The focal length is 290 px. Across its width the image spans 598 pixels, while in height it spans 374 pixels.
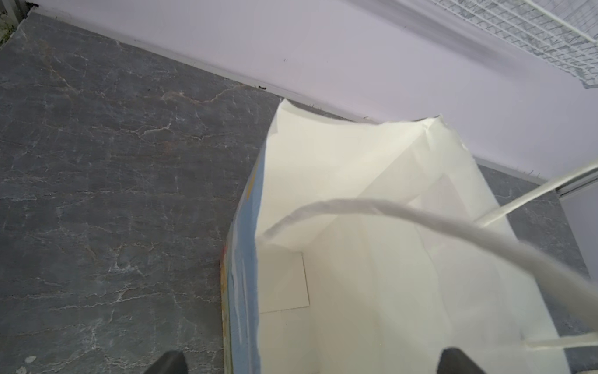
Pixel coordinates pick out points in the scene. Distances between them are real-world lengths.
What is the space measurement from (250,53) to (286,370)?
0.449 metres

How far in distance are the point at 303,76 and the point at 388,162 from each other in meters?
0.369

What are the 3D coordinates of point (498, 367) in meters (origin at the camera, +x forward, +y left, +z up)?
(0.158, -0.112, -0.095)

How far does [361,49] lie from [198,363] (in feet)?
1.580

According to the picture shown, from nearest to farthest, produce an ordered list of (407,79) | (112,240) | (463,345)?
(463,345)
(112,240)
(407,79)

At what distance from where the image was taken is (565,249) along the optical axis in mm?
637

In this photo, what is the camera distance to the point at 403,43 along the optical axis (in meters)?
0.489

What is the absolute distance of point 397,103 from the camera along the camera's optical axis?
584mm

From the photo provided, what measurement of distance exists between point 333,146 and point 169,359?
13.5cm

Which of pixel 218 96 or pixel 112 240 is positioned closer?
pixel 112 240

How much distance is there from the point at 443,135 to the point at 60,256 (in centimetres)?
38.0

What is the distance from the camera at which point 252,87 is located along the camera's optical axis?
0.524 metres

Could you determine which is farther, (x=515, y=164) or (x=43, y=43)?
(x=515, y=164)

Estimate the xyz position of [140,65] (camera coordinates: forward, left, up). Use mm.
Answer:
(464, 240, 172)

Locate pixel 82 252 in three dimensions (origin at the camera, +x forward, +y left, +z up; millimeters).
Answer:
(324, 234, -67)

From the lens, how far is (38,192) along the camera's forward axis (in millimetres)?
337

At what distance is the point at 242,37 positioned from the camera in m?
0.490

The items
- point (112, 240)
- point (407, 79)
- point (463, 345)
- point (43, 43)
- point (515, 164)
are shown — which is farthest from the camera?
point (515, 164)

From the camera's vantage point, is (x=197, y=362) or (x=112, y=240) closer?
(x=197, y=362)

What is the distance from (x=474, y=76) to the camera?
1.742ft

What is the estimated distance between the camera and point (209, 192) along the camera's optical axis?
0.407 metres

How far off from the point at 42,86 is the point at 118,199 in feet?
0.582

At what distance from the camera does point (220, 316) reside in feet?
1.111
